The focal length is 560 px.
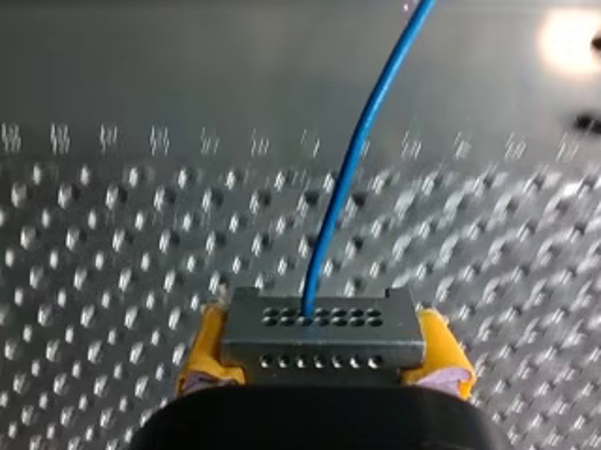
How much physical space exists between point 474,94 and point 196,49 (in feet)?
0.345

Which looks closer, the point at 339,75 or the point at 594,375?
the point at 339,75

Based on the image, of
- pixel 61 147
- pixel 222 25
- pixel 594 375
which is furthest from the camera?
pixel 594 375

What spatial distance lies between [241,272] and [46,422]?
0.441 ft

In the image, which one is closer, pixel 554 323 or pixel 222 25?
pixel 222 25

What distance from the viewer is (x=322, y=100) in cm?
21.7

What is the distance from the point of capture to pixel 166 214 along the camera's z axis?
0.239 m

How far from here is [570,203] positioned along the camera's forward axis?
0.738ft

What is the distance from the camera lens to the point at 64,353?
26.9cm

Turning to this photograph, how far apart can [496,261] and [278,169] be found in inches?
3.91

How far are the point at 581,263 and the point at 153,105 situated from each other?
0.186 meters

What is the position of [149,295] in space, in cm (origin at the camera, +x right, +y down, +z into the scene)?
(-6.8, 3.2, 25.4)

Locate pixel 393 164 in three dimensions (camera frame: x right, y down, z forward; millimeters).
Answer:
(37, -24, 224)

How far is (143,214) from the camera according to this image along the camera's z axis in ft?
0.787

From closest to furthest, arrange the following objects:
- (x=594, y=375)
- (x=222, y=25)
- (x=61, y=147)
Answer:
1. (x=222, y=25)
2. (x=61, y=147)
3. (x=594, y=375)

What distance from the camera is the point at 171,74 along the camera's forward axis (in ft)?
0.715

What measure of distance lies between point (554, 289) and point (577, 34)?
0.103 metres

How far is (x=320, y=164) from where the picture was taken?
22.6 cm

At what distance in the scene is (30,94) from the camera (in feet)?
0.737

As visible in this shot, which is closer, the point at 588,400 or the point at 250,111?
the point at 250,111

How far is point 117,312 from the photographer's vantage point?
0.849 feet

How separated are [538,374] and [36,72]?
0.811ft

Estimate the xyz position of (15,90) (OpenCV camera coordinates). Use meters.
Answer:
(-0.110, -0.052, 0.225)
